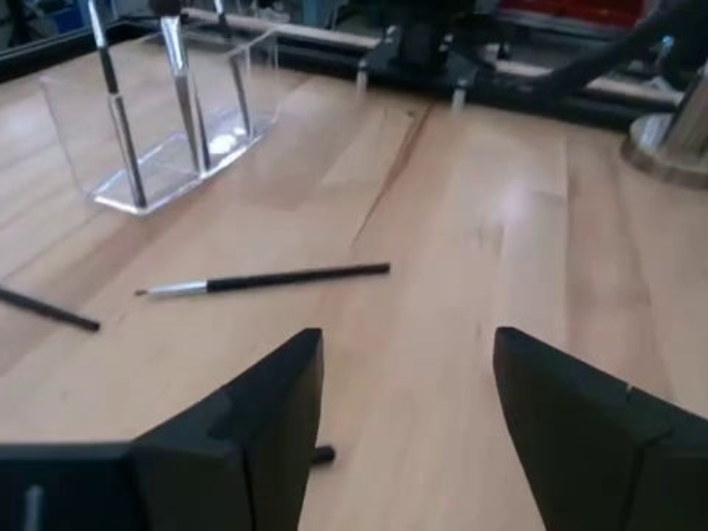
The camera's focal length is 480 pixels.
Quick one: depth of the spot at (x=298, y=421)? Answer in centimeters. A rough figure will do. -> 8 cm
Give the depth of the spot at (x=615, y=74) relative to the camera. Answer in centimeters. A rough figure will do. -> 54 cm
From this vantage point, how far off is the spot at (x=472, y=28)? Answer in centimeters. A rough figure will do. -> 54 cm
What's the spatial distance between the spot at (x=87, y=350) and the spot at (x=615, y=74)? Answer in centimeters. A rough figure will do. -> 60 cm
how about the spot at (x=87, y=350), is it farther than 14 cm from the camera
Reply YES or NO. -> YES
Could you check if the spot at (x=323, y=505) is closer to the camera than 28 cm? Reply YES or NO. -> YES
